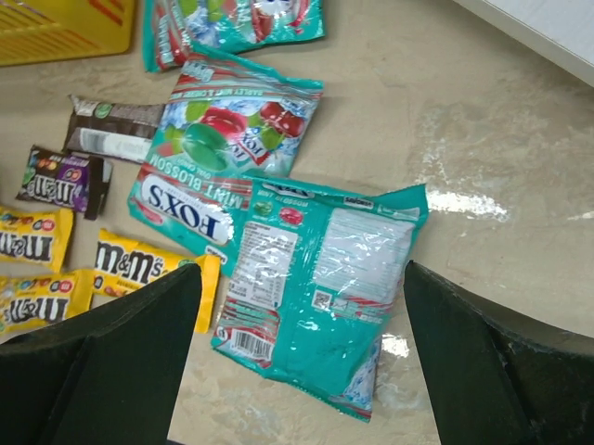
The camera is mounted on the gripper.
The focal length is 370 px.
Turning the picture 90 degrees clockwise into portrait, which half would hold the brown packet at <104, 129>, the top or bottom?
top
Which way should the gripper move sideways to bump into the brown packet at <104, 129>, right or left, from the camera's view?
left
